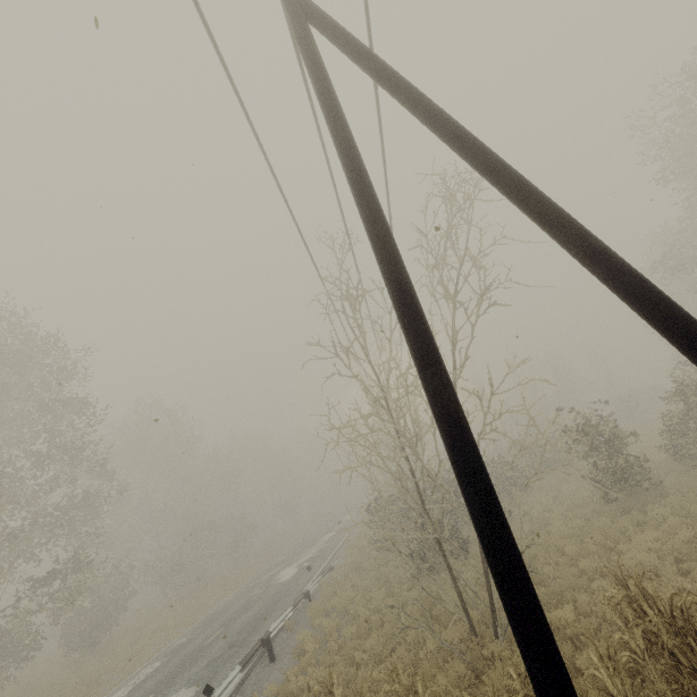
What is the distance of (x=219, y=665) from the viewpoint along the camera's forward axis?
1297 cm

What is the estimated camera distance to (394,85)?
4.09m

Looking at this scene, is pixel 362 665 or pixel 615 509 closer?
pixel 362 665

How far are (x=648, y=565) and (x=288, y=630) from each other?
12.8m

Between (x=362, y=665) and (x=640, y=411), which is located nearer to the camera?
(x=362, y=665)

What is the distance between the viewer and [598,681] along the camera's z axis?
251 inches

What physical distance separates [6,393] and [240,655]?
1590 cm

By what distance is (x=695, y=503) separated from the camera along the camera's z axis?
11911 mm

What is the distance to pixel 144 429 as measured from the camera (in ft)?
114

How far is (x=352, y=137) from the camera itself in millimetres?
3999

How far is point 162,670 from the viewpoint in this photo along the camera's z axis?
47.9 ft

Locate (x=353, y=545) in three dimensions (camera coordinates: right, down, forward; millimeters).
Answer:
(342, 13552, 24778)

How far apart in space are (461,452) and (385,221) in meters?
2.28

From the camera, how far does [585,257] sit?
3249 millimetres

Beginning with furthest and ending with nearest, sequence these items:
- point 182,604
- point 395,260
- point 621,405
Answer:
1. point 621,405
2. point 182,604
3. point 395,260

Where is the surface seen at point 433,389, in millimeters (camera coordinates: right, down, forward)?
(719, 356, 3096)

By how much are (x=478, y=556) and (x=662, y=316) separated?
1466 cm

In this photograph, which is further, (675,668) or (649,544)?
(649,544)

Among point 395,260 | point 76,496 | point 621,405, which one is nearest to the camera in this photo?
point 395,260

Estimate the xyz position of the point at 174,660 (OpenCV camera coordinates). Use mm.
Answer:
(-7474, 13370, 15320)

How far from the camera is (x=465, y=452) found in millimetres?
2905
